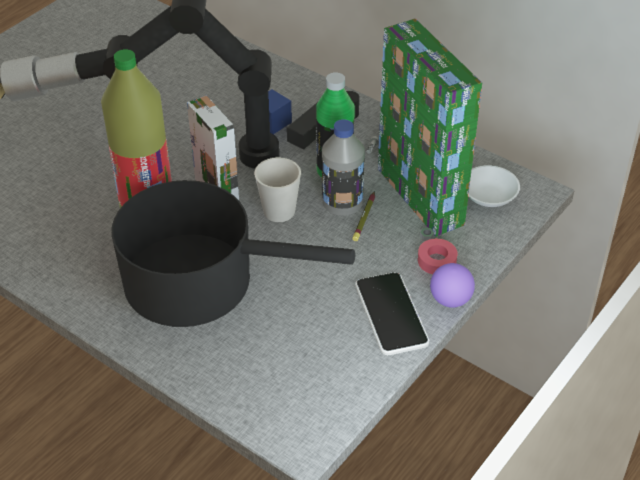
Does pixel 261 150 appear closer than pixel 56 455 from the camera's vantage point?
Yes

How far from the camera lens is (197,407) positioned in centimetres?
154.6

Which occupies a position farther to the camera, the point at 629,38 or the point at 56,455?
the point at 56,455

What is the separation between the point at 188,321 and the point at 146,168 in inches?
9.73

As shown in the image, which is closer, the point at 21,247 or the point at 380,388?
the point at 380,388

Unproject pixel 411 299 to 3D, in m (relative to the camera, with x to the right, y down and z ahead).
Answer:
(0.138, 0.089, 1.678)

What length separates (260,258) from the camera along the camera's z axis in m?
1.75

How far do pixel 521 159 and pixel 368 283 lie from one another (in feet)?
2.09

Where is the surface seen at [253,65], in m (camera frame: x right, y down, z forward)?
(-0.105, -0.276, 1.766)

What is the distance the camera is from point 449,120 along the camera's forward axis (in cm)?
161.7

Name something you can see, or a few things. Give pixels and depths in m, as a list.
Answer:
- bottle [134, 129]: 1.645 m

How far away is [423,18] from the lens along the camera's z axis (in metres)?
2.15

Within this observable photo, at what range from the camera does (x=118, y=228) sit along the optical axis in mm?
1664

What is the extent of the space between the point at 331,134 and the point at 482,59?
0.46 m

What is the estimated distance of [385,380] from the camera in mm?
1579

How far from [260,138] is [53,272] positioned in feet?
1.33

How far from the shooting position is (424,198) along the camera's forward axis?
1770 millimetres

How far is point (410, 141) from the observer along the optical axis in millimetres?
1746
